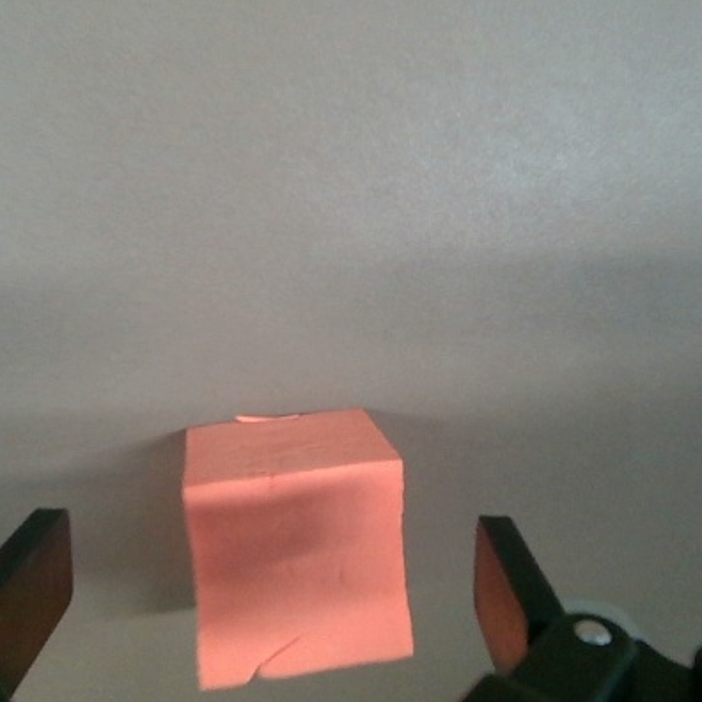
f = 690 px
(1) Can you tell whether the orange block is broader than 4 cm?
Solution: Yes.
